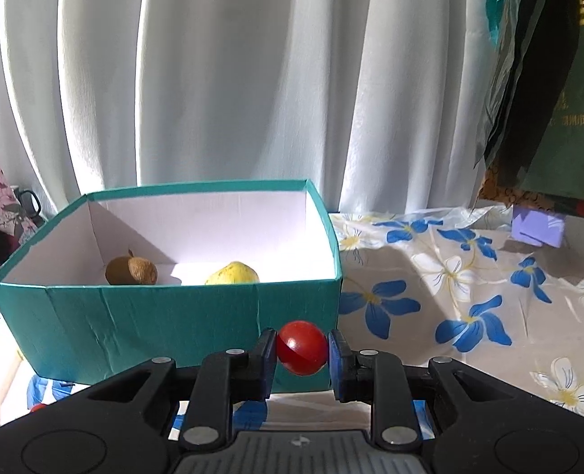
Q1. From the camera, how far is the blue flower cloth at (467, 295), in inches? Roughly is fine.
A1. About 14 inches

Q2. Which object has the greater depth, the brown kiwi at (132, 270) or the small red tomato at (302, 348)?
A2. The brown kiwi

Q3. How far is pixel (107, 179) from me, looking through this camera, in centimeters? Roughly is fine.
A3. About 51 centimeters

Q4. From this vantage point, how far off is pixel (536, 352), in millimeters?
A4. About 266 millimeters

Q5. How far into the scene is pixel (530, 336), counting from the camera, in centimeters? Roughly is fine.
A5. About 29 centimeters

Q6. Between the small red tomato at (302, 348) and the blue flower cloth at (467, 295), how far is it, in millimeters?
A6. About 310 millimeters

